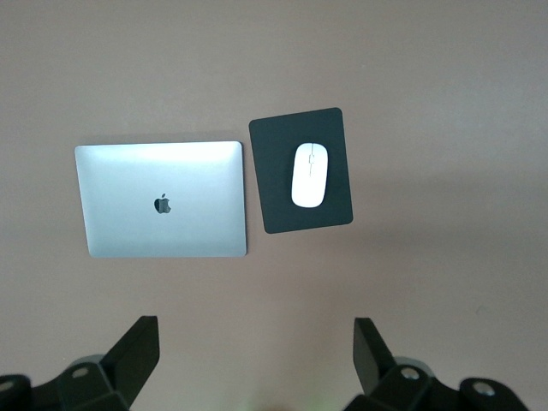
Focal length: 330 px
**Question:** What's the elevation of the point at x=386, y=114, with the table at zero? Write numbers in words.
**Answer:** Zero millimetres

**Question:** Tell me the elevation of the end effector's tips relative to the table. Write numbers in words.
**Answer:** Four hundred fifty millimetres

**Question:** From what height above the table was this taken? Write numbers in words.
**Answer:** Five hundred ninety-nine millimetres

